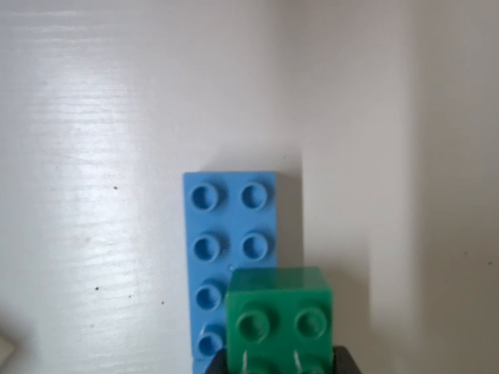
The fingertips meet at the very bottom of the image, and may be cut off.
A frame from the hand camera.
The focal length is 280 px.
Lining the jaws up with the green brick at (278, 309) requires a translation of 0 cm to the right and 3 cm up.
